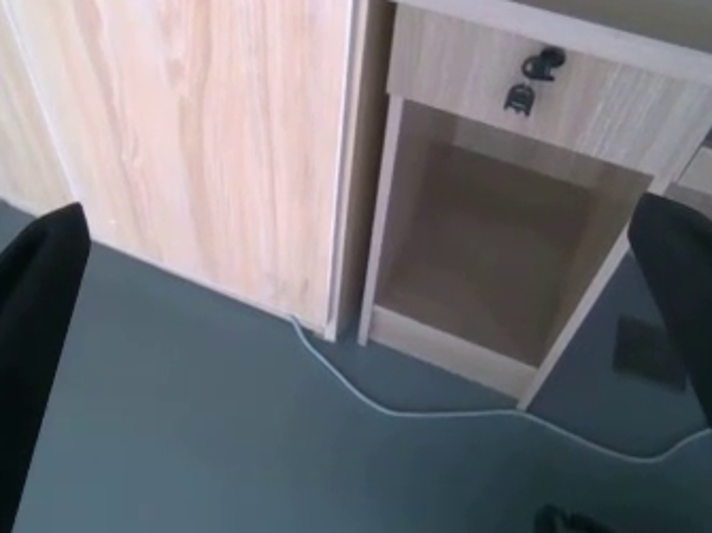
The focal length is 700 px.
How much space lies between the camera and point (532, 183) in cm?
128.8

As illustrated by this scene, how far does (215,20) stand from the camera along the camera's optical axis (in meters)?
0.716

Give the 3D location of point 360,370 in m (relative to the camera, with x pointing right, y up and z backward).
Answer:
(0.002, -0.172, -1.182)

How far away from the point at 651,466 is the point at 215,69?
0.894 m

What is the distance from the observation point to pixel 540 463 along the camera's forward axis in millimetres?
1126

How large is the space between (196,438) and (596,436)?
2.074 feet

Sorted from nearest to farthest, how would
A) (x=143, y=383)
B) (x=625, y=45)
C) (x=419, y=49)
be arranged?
(x=625, y=45), (x=419, y=49), (x=143, y=383)

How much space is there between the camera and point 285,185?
34.75 inches

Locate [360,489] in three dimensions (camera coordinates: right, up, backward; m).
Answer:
(0.002, -0.333, -1.065)

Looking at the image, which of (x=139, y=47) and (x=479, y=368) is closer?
(x=139, y=47)

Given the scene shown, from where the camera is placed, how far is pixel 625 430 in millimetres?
1180

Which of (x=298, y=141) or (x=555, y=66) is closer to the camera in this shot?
(x=555, y=66)

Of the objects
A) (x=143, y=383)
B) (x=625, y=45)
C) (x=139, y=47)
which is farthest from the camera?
(x=143, y=383)

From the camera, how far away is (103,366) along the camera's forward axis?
1.130 metres

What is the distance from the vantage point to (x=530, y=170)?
130.9 centimetres

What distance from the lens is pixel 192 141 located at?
0.881 m

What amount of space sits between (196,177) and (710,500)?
0.907 meters

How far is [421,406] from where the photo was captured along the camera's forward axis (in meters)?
1.159

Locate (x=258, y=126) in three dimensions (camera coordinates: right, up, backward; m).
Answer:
(-0.118, 0.166, -0.818)

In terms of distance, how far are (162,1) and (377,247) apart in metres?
0.425

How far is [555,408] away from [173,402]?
620 mm

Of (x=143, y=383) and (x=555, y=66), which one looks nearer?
(x=555, y=66)

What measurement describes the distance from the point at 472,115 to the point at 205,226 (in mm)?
458
